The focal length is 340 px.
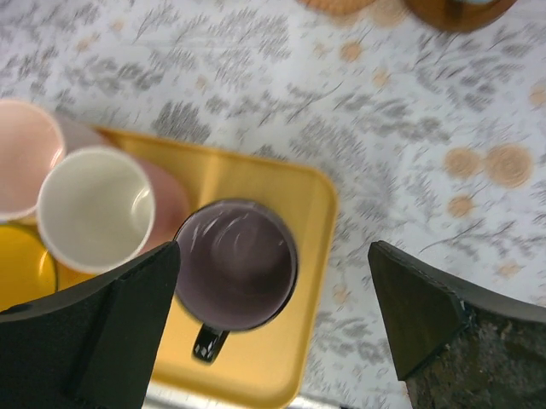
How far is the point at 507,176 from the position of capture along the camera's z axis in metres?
0.291

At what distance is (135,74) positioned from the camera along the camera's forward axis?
0.329m

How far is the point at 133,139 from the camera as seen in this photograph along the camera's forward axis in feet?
1.045

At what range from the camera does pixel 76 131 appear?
25.6 cm

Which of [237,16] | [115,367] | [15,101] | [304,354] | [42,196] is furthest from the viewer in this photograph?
[237,16]

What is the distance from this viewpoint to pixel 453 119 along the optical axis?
0.975ft

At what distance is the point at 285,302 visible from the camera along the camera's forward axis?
21.9cm

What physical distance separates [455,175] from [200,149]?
0.232 meters

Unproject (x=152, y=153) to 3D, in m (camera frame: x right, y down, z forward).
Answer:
(-0.118, -0.052, 0.319)

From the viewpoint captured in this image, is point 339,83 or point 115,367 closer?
point 115,367

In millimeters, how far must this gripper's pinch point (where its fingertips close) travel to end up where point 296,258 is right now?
76

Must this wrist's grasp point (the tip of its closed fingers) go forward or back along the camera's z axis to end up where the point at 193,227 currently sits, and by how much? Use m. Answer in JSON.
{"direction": "forward", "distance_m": 0.086}

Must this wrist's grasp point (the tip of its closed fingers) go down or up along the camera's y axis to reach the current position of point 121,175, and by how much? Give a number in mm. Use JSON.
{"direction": "up", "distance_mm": 45}

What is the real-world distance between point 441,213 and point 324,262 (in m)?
0.113

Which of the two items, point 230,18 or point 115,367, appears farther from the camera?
point 230,18

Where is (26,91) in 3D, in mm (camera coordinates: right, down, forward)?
(-257, -120, 339)

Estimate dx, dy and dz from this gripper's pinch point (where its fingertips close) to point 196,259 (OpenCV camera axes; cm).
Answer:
(-6.1, 2.1, 10.9)

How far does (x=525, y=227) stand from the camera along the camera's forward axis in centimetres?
28.8

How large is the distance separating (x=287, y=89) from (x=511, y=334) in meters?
0.289

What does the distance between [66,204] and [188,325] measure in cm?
15.0

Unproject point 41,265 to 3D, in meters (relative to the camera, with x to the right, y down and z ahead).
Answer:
(-0.179, 0.043, 0.252)

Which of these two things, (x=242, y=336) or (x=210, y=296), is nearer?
(x=210, y=296)

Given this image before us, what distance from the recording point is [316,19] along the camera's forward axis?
313 millimetres

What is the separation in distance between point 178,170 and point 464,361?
285mm

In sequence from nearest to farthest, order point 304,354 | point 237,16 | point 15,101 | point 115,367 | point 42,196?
point 115,367, point 42,196, point 15,101, point 304,354, point 237,16

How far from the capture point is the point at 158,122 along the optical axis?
0.324 m

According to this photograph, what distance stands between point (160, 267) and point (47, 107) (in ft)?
1.017
